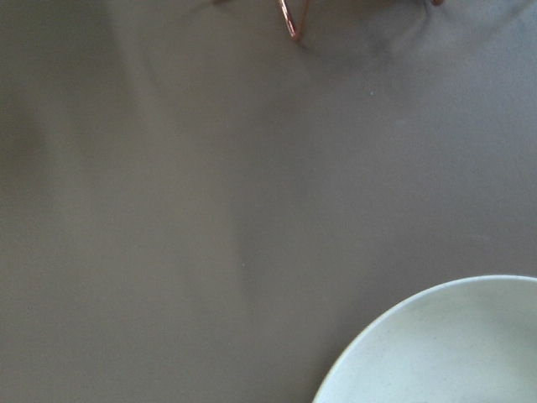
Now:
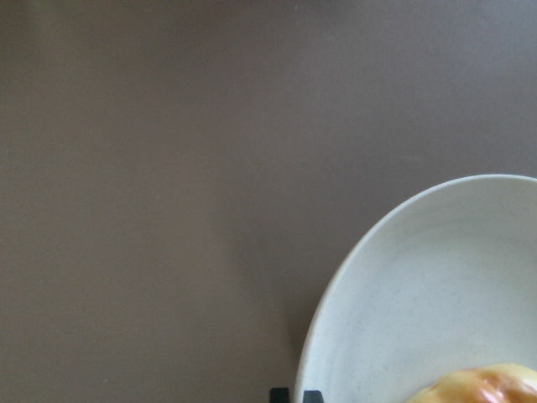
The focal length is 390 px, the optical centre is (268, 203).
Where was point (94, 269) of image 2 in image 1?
[161, 346]
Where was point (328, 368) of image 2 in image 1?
out of view
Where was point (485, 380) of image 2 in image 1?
out of view
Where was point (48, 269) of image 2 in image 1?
[123, 343]
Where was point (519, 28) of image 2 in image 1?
out of view
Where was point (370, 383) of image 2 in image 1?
out of view
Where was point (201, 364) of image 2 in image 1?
out of view
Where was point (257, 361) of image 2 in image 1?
out of view
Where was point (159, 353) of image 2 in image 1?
out of view
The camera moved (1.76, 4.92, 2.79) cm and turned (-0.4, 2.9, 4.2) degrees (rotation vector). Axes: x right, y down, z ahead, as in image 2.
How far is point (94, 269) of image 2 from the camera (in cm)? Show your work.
Same point in image 1: (161, 346)
Lens distortion: small
Without the rotation = (161, 346) rotated by (0.4, -2.9, -4.2) degrees = (151, 353)
Shift in y = 353 − 269 = 84 px
Pixels from centre = 353 − 203 = 150 px
Depth = (focal length × move down − pixels from centre × move ahead) / shift = (390 × 4.92 − 150 × 2.79) / 84 = (1918.8 − 418.5) / 84 = 1500.3 / 84 = 17.9 cm
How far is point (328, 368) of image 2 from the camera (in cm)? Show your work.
Same point in image 1: out of view, so can't triangulate
Estimated depth ≈ 16.4 cm
